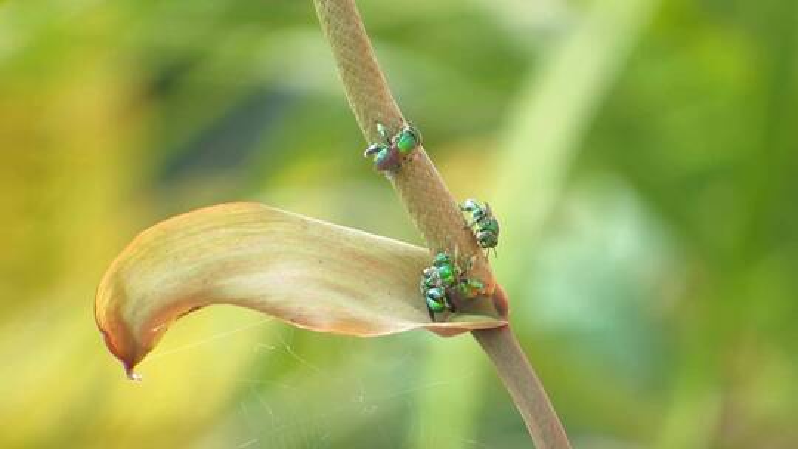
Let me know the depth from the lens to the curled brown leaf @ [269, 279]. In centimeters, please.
38.7 centimeters

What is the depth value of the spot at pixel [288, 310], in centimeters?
38.3 centimeters

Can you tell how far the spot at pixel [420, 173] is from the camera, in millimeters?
373 millimeters

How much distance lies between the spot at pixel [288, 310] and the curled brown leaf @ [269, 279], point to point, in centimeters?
0.8 centimeters

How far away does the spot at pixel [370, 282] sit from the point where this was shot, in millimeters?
393 millimeters

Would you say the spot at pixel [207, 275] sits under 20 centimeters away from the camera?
no

